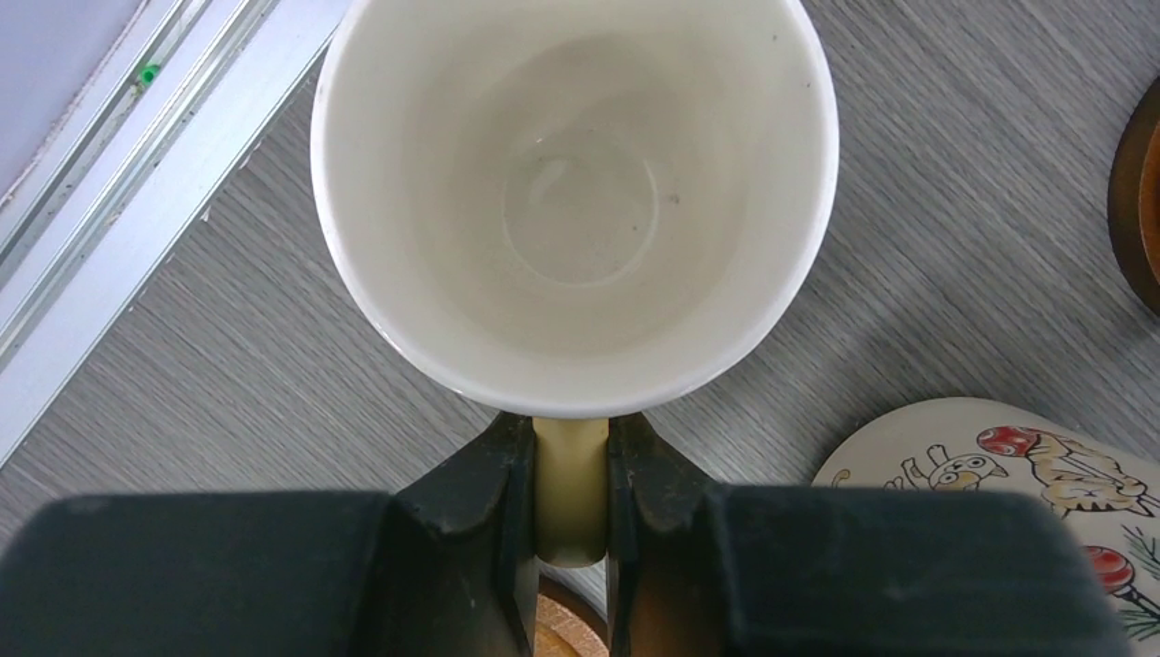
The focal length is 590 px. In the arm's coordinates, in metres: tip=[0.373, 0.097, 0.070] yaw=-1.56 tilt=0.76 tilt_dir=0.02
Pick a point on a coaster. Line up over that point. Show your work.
Coaster: at (960, 444)
Where the gripper would land: (569, 403)
Gap right in the image ≈ 0.107 m
Gap up in the image ≈ -0.014 m
Image right, in the arm's axes = (cos(yaw), sin(yaw)) = (cos(-1.56), sin(-1.56)) = (0.011, -1.000)
Image up, in the arm's axes = (-sin(yaw), cos(yaw)) = (1.000, 0.011)
Move = gap right * image right + gap up * image up = 0.107 * (0.011, -1.000) + (-0.014) * (1.000, 0.011) = (-0.013, -0.107) m
New position = tip + move = (0.373, 0.097) + (-0.013, -0.107) = (0.360, -0.010) m
Length of the move = sqrt((-0.013)^2 + (-0.107)^2) = 0.108 m
Lined up before the move (within 0.02 m)? 0.108 >= 0.02, so no
